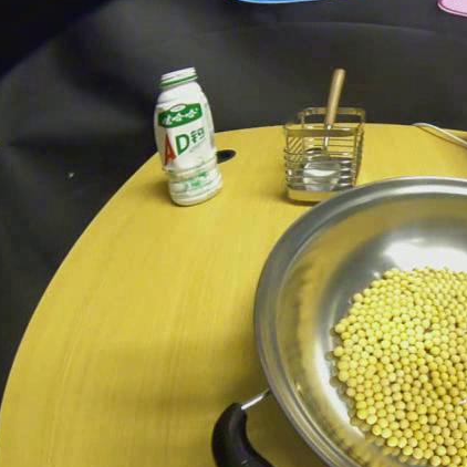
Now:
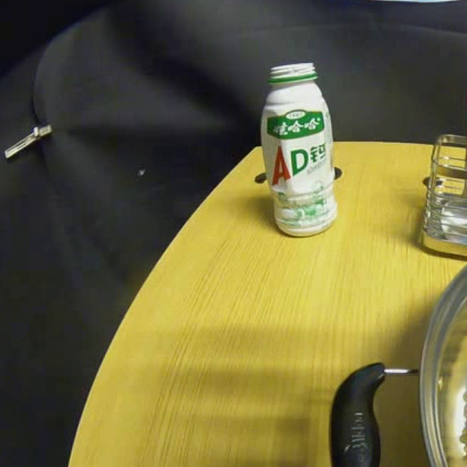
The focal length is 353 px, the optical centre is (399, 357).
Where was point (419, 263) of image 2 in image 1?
[285, 213]
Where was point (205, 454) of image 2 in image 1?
[101, 373]
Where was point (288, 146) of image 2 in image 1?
[172, 133]
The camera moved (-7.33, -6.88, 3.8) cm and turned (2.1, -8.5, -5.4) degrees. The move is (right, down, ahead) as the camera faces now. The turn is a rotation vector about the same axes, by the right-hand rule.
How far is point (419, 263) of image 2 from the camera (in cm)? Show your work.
In image 1: (285, 213)
Lens distortion: too large to triangulate
Depth by eye ≈ 30.8 cm
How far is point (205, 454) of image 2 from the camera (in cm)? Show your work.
In image 1: (101, 373)
Lens distortion: too large to triangulate
Depth by eye ≈ 19.4 cm
